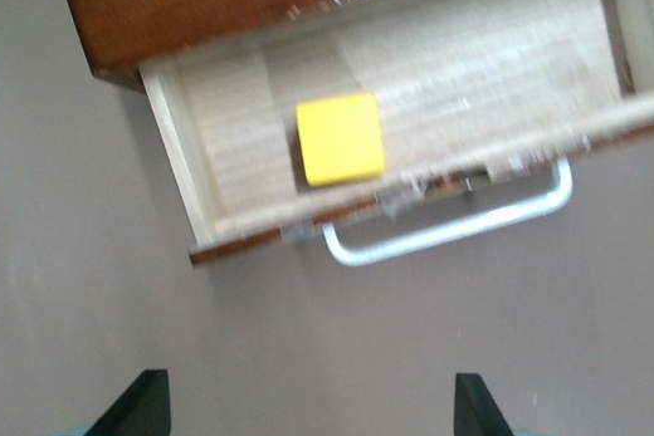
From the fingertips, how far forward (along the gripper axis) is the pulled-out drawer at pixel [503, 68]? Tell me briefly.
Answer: 7.4 in in the pointing direction.
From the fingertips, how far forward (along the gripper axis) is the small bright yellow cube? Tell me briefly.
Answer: 5.6 in in the pointing direction.
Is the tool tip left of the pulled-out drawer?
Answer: yes
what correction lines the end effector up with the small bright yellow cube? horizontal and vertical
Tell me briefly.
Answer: Move 0.2 in to the right and 3.6 in up.
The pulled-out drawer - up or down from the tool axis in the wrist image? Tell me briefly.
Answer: Move the hand up.
